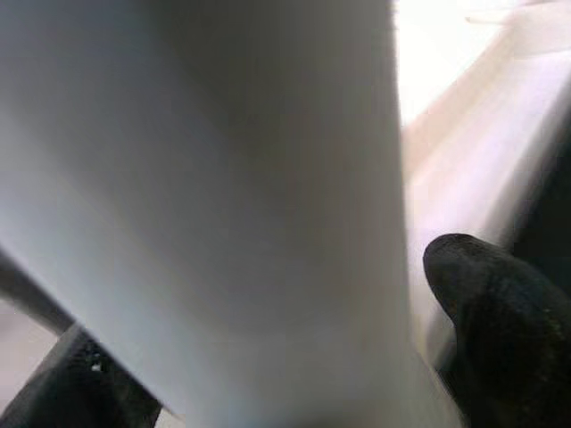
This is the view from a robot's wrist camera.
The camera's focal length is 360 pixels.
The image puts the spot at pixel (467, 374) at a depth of 2.5 inches.
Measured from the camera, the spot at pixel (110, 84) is 2.7 inches away.
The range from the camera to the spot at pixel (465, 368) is 2.6 inches.
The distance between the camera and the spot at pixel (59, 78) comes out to 2.9 inches.
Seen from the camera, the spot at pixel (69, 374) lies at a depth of 2.5 inches.
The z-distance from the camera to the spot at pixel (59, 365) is 2.5 inches.
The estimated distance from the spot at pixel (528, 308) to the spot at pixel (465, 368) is 0.6 inches.
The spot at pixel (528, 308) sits 2.6 inches from the camera.
